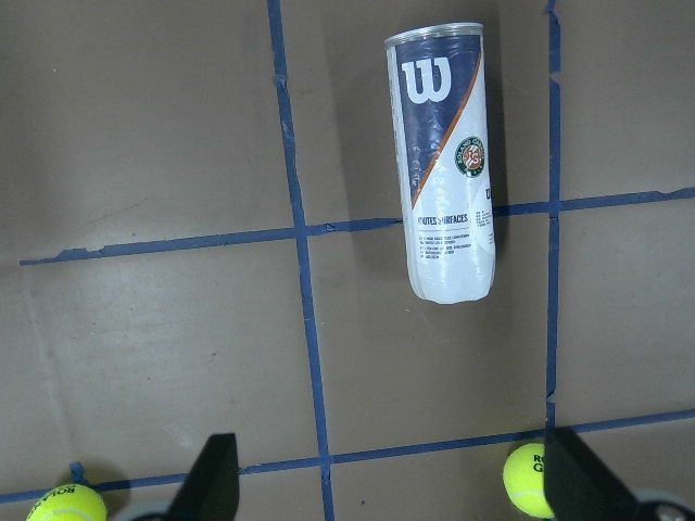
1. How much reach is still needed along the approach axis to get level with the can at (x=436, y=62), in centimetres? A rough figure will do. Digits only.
22
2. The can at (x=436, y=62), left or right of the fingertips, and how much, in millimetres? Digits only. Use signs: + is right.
50
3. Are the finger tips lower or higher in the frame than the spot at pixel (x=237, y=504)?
higher
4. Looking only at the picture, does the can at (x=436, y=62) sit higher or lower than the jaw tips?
higher
